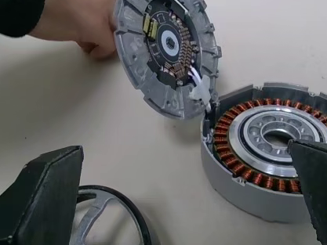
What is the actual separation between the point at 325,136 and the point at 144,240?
0.114 m

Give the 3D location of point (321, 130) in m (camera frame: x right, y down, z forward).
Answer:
(0.088, 0.004, 0.175)

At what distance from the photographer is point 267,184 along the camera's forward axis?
0.152 meters

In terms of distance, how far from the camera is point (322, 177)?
0.085 m

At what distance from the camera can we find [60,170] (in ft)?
0.269

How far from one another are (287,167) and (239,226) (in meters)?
0.039

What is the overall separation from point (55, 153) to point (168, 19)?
0.394 feet

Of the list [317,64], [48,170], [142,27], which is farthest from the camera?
[317,64]

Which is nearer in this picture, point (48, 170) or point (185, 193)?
point (48, 170)

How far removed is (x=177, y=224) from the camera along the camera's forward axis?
16.4 cm

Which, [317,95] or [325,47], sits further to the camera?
[325,47]

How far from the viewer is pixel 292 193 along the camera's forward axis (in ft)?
0.484

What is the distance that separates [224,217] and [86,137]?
10.6 cm

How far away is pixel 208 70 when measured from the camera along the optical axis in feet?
0.640

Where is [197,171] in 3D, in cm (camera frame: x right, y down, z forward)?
(2.0, 3.0, 19.0)

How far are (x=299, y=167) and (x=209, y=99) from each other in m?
0.094

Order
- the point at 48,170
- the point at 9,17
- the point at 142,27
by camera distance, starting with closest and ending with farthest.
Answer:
1. the point at 48,170
2. the point at 142,27
3. the point at 9,17

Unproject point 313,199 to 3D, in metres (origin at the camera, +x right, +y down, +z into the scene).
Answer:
(0.043, 0.022, 0.090)

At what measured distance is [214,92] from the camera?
19.2 cm

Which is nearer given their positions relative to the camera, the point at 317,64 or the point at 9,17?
the point at 9,17

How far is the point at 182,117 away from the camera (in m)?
0.167

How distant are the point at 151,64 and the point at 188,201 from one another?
78 mm

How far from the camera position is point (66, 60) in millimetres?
290
